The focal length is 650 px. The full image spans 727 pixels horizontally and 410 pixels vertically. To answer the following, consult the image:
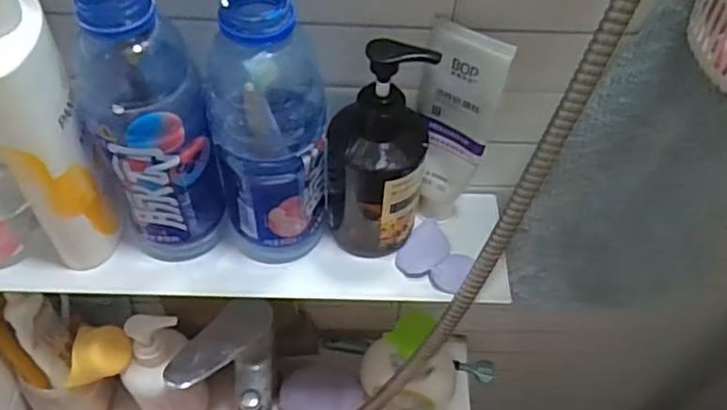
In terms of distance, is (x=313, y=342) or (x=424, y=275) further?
(x=313, y=342)

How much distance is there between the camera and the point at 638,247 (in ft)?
1.696

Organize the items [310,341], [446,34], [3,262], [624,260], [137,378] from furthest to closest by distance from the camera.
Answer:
[310,341] → [137,378] → [624,260] → [3,262] → [446,34]

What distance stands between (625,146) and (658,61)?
70 millimetres

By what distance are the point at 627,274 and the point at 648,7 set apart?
233 millimetres

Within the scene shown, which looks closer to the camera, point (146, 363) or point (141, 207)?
point (141, 207)

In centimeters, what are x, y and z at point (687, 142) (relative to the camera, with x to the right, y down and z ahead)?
(21.9, -4.2, 43.9)

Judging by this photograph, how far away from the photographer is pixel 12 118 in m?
0.355

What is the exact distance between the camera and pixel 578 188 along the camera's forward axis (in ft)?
1.618

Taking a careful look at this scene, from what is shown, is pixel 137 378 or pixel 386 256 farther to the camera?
pixel 137 378

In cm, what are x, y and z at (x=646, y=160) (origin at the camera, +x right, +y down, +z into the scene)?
(20.1, -3.2, 45.9)

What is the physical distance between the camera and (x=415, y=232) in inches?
19.40

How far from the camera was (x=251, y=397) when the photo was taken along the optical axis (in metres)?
0.558

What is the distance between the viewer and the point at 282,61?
1.165ft

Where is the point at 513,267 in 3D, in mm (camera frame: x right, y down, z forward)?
(129, 54, 559)

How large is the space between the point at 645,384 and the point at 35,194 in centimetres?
87.4

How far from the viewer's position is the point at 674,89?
40.8cm

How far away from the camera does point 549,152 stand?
0.368 metres

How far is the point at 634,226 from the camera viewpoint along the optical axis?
1.666 feet

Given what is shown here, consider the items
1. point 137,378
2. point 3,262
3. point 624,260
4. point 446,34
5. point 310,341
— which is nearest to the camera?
point 446,34

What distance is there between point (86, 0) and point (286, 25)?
0.335ft

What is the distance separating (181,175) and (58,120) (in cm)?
7.7

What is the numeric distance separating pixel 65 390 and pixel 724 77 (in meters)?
0.574
